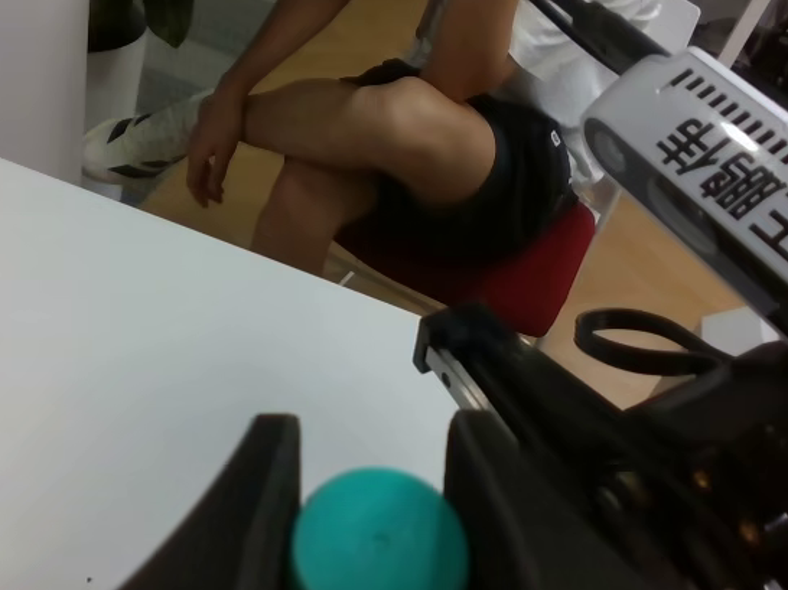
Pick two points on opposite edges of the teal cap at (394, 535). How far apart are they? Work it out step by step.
Actual span ≈ 2.0 cm
Edges: (293, 535), (463, 535)
Span in the image = 463 - 293 = 170 px
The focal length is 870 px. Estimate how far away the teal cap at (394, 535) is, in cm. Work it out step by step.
Depth = focal length * actual span / span in the image = 870 * 2.0 / 170 = 10.2 cm
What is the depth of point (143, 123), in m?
1.247
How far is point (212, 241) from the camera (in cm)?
67.5
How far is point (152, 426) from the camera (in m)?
0.511
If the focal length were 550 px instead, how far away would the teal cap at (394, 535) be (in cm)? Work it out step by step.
Depth = focal length * actual span / span in the image = 550 * 2.0 / 170 = 6.5 cm
